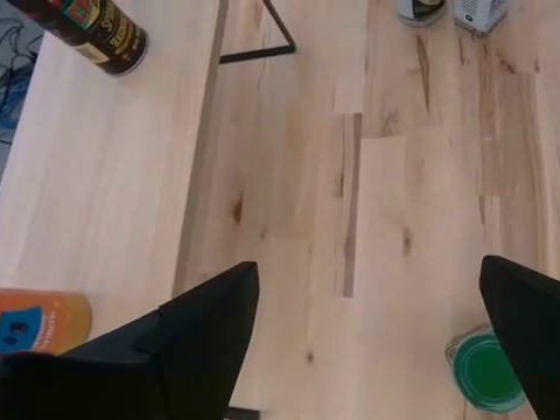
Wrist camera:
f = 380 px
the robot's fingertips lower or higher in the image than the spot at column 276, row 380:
higher
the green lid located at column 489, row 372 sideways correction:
right: 8 cm
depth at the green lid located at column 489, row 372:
22 cm
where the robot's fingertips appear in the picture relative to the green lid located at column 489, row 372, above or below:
above
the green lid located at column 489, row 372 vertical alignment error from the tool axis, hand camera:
down: 11 cm
